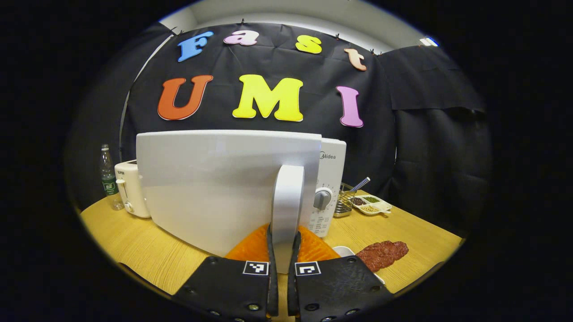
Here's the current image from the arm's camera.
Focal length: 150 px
Give me the range from the camera to the hard door handle near 287,210. Reply in plain English.
=> The distance between the lens and the hard door handle near 287,210 is 99 millimetres.
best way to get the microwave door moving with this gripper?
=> grip the handle firmly, swing it along its hinge arc
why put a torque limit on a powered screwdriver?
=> It keeps the driver from stripping threads or damaging the screw head by overtightening.
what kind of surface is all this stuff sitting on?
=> a light wood tabletop
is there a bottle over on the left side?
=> yes, a clear greenish one
How far from the camera would you say the small meat near 381,254 is? Reply in plain English.
=> The camera is separated from the small meat near 381,254 by 129 millimetres.
If you measured straight from the microwave oven near 331,161 to the hard door handle near 287,210 with a ruler, what would you get? Reply in plain English.
=> From the microwave oven near 331,161 to the hard door handle near 287,210 it is 153 millimetres.
